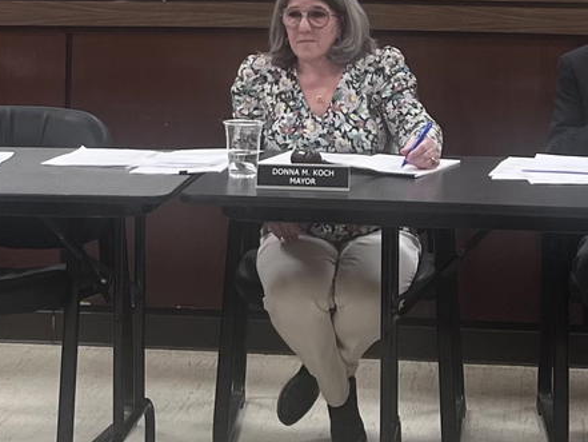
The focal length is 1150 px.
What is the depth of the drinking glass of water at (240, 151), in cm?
226.0
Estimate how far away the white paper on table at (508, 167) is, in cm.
241.8
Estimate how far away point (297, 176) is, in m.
2.135
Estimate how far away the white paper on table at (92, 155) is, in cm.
256.4
